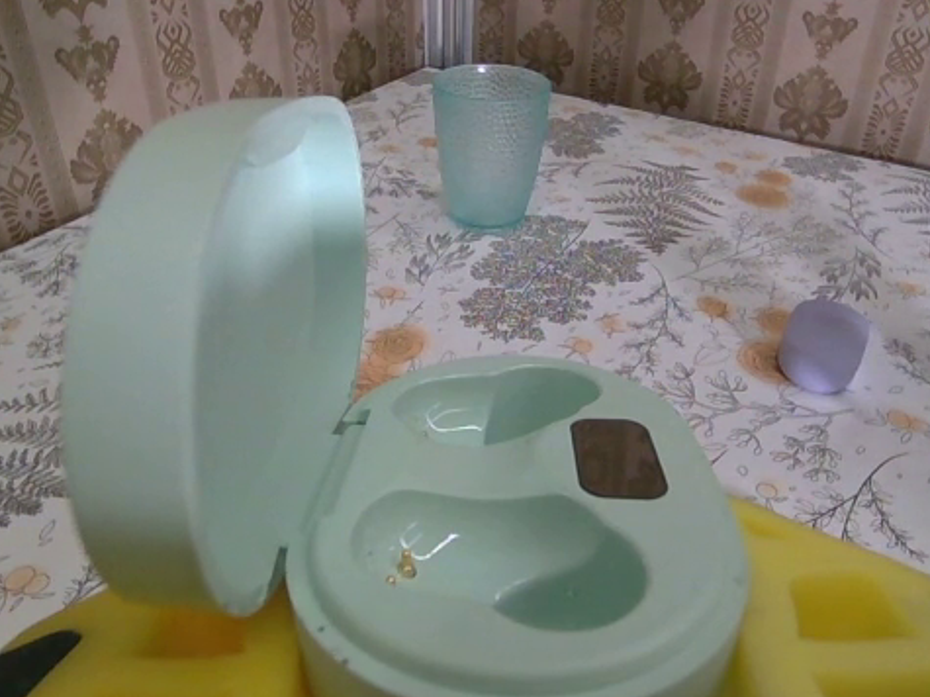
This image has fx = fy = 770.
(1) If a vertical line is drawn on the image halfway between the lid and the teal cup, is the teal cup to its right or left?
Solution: Right
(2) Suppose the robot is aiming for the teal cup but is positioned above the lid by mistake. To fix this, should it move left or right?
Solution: Right
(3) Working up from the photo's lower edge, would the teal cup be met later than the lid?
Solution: Yes
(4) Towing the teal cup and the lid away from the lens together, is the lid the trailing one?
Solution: Yes
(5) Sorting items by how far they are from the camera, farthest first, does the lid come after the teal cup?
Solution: Yes
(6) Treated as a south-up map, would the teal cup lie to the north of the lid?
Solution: No
